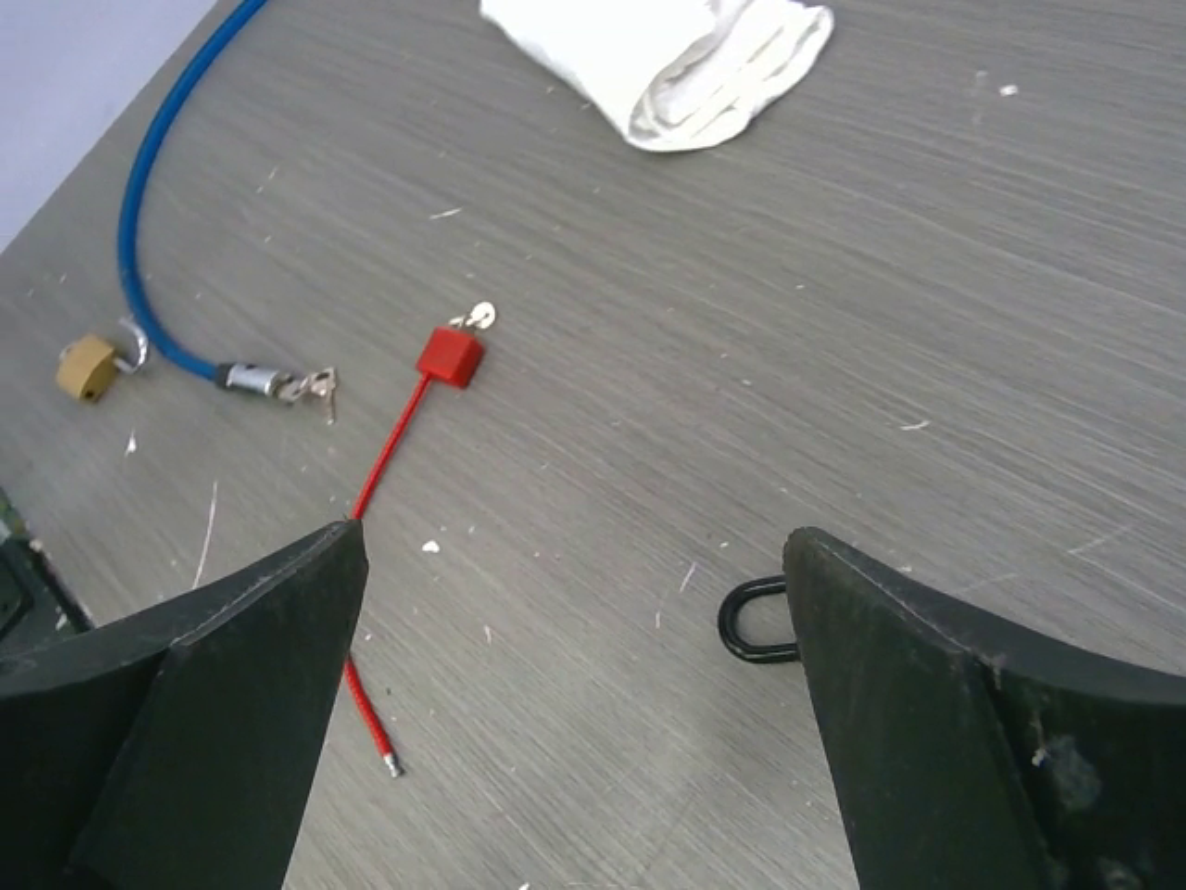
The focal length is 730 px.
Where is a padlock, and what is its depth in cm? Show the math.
Position in the image: (88, 369)
Edge pixels: (66, 389), (110, 345)
Span in pixels = sqrt((110 - 66)^2 + (389 - 345)^2) = 62 px
Actual span ≈ 4.9 cm
Distance from the camera = focal length * actual span / span in pixels = 730 * 4.9 / 62 = 57.7 cm
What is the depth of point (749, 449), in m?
0.387
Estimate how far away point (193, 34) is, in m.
0.716
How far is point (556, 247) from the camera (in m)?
0.474
